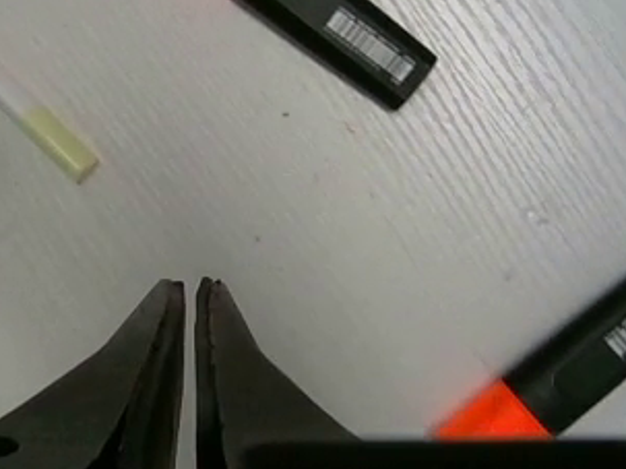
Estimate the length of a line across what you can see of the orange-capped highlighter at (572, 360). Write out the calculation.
Actual size ≈ 2.6 cm
Opposite edges: (554, 337), (601, 398)
Size in the image = sqrt((601 - 554)^2 + (398 - 337)^2) = 77 px
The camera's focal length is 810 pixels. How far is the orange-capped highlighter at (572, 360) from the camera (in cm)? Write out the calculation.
Distance from the camera = focal length * actual size / size in the image = 810 * 2.6 / 77 = 27.4 cm
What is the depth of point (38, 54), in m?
0.309
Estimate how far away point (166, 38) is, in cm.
30.1
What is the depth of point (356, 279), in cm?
29.8
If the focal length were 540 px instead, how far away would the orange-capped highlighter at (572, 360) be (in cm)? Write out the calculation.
Distance from the camera = focal length * actual size / size in the image = 540 * 2.6 / 77 = 18.2 cm
